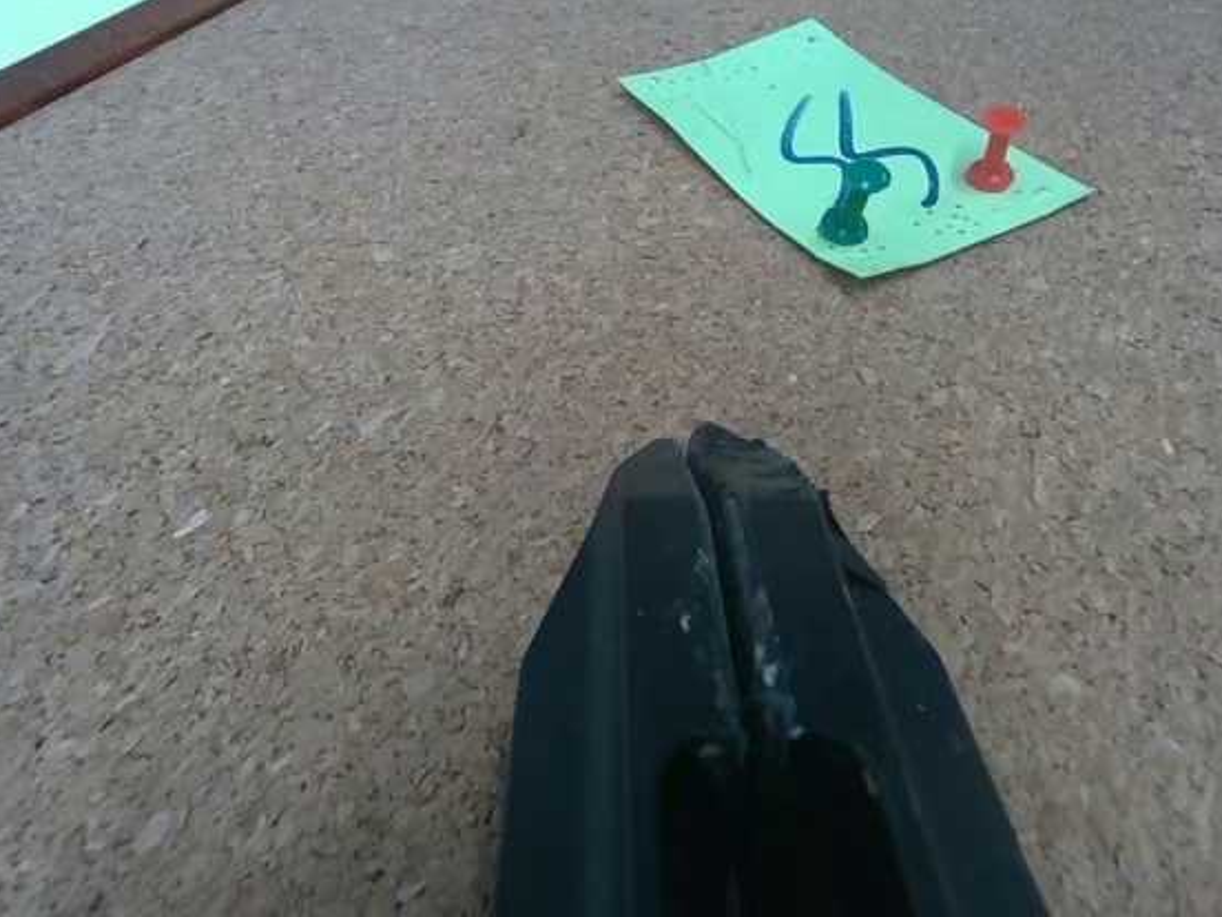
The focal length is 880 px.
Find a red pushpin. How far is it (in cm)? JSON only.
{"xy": [992, 145], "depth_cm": 14.6}
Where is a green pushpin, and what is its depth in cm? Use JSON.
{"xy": [855, 207], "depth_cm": 14.4}
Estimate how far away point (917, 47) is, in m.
0.18
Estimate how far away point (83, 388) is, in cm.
12.2
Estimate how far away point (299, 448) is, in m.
0.11
